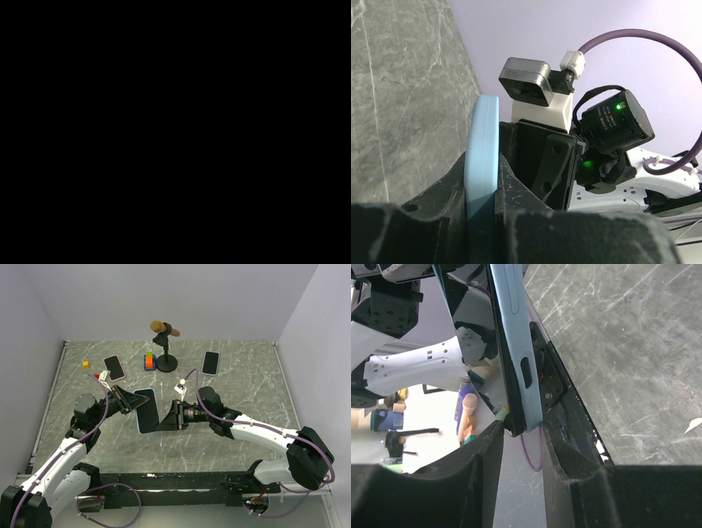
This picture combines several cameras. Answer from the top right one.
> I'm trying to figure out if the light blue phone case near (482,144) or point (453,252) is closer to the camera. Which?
Point (453,252)
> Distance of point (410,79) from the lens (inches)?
Approximately 19 inches
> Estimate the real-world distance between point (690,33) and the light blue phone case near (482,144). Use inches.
Approximately 31 inches
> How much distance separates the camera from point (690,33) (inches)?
Approximately 28 inches
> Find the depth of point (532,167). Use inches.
Approximately 10 inches
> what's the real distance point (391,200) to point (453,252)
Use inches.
Approximately 14 inches
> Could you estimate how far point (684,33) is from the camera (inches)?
Approximately 28 inches
